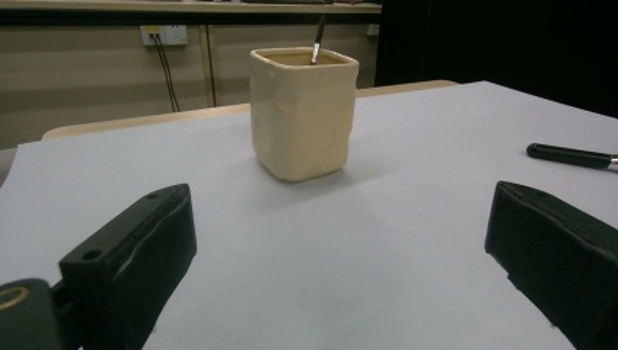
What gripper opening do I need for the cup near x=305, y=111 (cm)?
9.7
